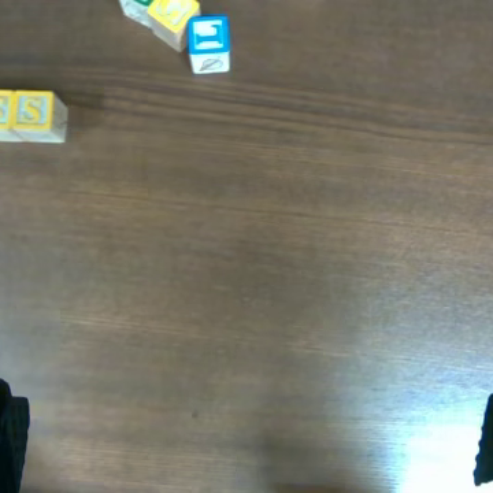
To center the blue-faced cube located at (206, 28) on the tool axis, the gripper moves 2.2 centimetres to the left and 8.2 centimetres up.
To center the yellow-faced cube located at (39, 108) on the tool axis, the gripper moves 14.9 centimetres to the left and 2.6 centimetres up.
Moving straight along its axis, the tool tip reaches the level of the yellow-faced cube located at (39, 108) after 27.7 centimetres.
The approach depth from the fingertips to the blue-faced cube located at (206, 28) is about 30.9 centimetres.
